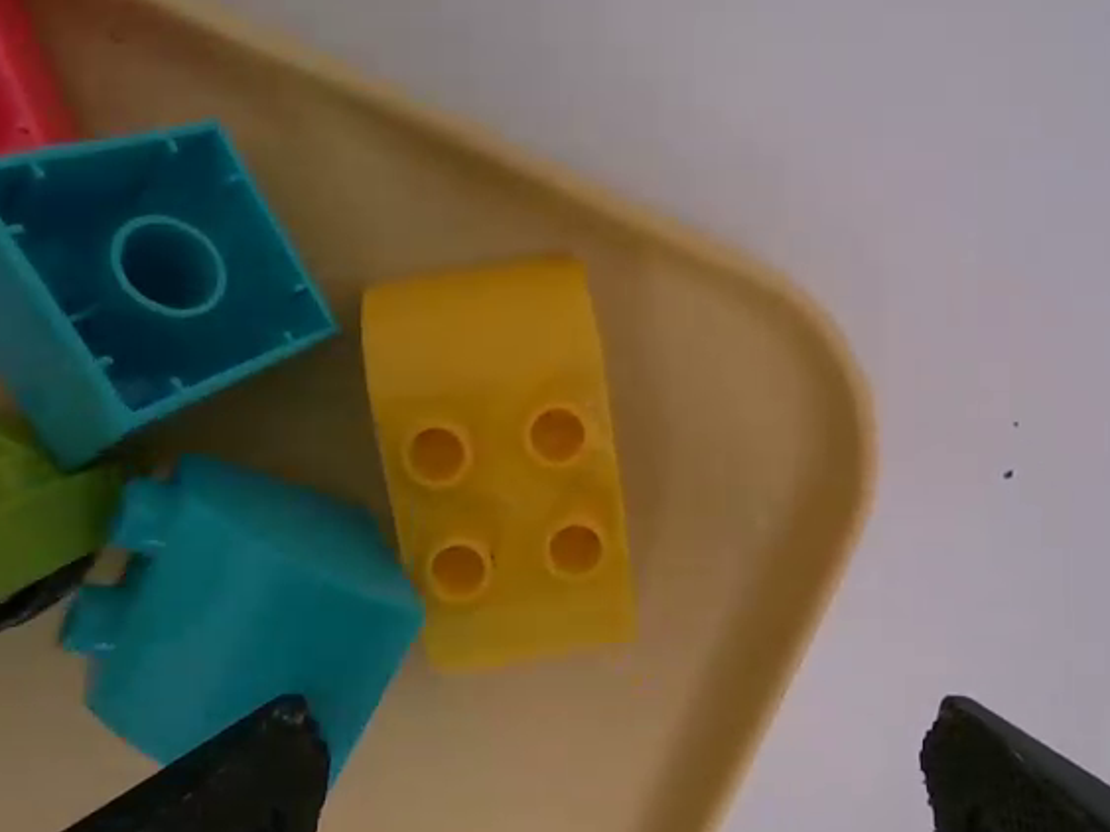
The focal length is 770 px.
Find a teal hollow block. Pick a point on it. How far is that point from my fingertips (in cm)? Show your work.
Where the fingertips would meet: at (620, 740), depth ≈ 9.5 cm
Teal hollow block: at (137, 277), depth ≈ 9.9 cm
Ahead = object depth − fingertip depth = 9.9 − 9.5 = 0.4 cm
Right of the fingertips ≈ -6.3 cm
Down from the fingertips ≈ -5.8 cm
Total distance = √(ahead² + right² + down²) = √(0.4² + (-6.3)² + (-5.8)²) = 8.6 cm
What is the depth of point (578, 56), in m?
0.119
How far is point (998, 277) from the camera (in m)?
0.134
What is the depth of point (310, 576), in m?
0.100
